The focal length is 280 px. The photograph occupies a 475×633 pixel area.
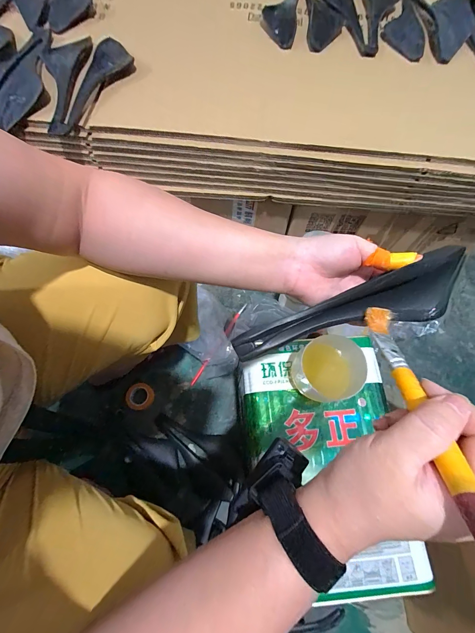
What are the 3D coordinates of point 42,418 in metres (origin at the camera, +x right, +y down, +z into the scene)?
(-0.424, 0.222, 0.619)

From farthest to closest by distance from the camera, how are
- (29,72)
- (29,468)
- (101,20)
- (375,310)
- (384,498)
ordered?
(101,20)
(29,72)
(29,468)
(375,310)
(384,498)

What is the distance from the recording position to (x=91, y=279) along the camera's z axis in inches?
12.78

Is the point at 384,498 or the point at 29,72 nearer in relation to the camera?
the point at 384,498

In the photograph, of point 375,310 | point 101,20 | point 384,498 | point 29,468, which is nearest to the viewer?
point 384,498

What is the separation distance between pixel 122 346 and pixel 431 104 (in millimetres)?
694

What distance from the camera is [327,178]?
17.88 inches

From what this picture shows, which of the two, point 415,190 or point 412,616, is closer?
point 415,190

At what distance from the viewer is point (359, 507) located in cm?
16.4

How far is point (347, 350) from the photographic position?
423 mm

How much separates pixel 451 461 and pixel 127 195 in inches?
12.44

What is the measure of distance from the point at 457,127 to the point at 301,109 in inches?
12.12

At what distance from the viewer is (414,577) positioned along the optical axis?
366 millimetres

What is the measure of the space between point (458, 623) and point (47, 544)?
0.586 m

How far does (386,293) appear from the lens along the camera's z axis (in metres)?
0.268

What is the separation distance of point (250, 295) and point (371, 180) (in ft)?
1.280

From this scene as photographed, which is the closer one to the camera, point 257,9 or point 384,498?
point 384,498

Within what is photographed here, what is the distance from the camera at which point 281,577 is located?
16.7 centimetres

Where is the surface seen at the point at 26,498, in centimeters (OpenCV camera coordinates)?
(-23.3, 20.1, 31.3)

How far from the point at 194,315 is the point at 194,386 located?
0.249 meters

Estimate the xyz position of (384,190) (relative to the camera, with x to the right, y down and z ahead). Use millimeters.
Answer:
(240, -206, 464)

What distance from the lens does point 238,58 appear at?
21.09 inches

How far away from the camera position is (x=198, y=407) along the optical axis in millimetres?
679
